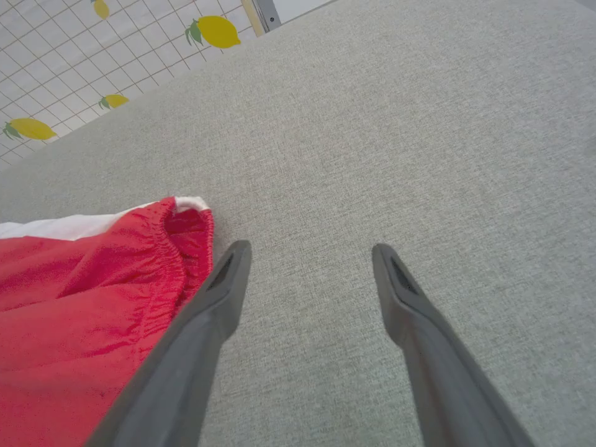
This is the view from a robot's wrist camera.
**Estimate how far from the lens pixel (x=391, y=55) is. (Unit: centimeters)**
I'd estimate 24.4 cm.

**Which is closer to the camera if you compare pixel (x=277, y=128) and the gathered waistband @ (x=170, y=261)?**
The closer one is the gathered waistband @ (x=170, y=261).

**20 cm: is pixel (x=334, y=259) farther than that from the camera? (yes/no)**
No

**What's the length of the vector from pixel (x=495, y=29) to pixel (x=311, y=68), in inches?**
Somewhere around 5.7 in.

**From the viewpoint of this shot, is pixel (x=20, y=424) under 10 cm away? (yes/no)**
No

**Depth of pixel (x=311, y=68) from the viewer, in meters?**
Roughly 0.265 m from the viewpoint.

